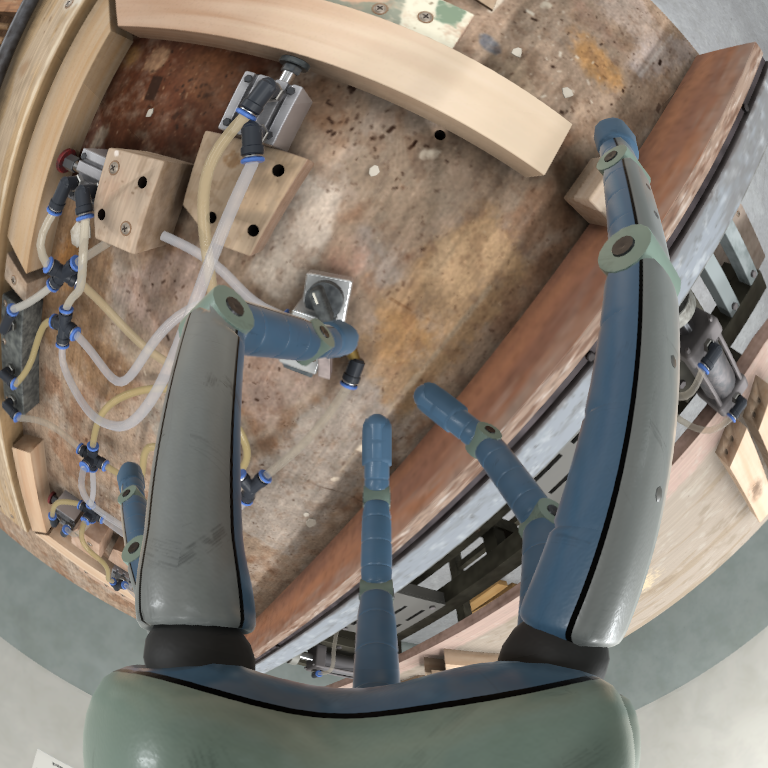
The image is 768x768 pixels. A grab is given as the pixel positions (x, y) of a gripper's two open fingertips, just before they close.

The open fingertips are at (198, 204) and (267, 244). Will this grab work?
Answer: No

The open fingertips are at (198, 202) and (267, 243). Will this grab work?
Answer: No

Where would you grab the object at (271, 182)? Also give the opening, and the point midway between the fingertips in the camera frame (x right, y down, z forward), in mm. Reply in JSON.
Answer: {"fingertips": [[235, 99], [310, 145]], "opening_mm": 68, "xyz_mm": [-75, -176, 190]}

